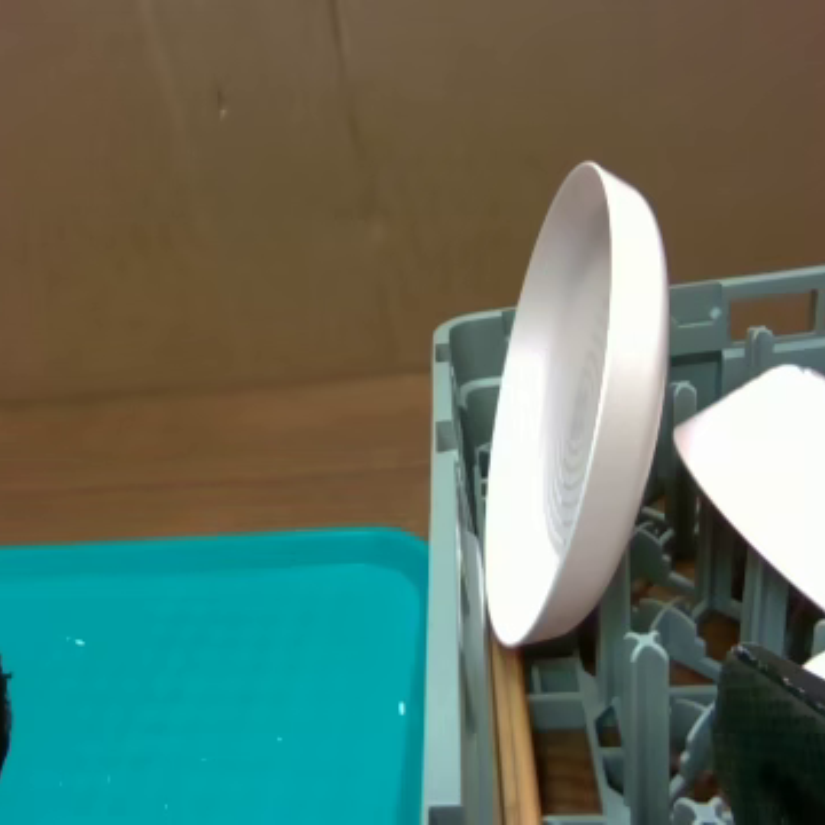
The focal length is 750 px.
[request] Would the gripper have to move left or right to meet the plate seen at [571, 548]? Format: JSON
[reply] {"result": "right"}
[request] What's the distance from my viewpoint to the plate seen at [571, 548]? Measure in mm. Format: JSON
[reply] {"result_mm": 227}
